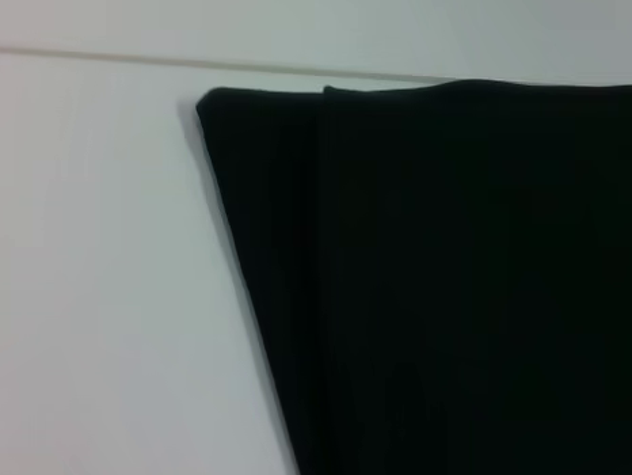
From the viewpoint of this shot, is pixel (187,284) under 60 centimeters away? Yes
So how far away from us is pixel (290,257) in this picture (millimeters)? Close to 269 millimeters.
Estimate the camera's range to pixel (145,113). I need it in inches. Estimated at 11.8 inches.
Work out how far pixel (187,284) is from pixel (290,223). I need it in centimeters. Around 4.2 centimeters, point to point.
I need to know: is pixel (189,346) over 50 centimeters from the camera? No
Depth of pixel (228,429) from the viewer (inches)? Its depth is about 9.1 inches.
